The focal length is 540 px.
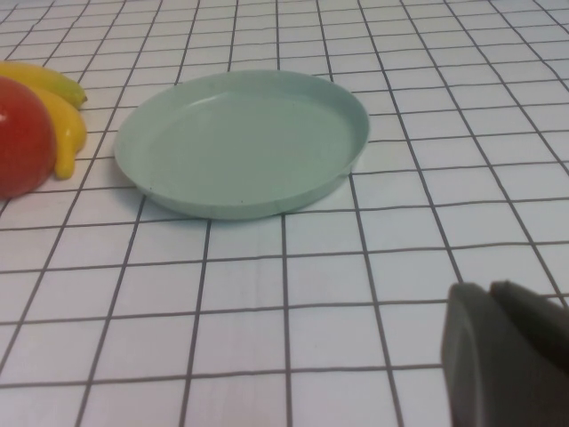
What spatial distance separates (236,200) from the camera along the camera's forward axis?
36.0cm

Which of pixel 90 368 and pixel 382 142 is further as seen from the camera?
pixel 382 142

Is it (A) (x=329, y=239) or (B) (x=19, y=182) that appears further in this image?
(B) (x=19, y=182)

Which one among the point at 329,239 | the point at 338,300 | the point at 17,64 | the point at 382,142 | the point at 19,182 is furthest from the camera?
the point at 17,64

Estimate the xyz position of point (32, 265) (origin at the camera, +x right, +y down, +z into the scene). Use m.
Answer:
(-0.150, 0.024, 0.327)

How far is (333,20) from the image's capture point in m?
0.611

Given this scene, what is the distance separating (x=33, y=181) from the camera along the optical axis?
37.6 centimetres

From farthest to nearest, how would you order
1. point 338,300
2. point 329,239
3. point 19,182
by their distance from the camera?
1. point 19,182
2. point 329,239
3. point 338,300

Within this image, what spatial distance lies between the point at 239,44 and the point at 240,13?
0.090 meters

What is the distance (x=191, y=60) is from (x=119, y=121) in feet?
0.422

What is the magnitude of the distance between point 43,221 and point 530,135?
13.94 inches

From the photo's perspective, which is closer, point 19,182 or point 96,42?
point 19,182

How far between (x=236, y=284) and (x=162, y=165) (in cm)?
13.6

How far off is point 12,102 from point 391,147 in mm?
263

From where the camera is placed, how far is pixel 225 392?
25.4 centimetres

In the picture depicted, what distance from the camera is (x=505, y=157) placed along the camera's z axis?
1.281ft

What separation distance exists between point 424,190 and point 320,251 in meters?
0.092

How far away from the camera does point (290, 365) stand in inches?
10.38

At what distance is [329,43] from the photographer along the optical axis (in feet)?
1.856

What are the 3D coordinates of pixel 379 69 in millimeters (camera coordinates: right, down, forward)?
(90, -146, 509)

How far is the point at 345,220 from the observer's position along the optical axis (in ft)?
1.128

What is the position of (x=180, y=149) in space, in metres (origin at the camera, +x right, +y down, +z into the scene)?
(-0.079, -0.057, 0.412)

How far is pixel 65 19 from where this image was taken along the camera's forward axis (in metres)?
0.663
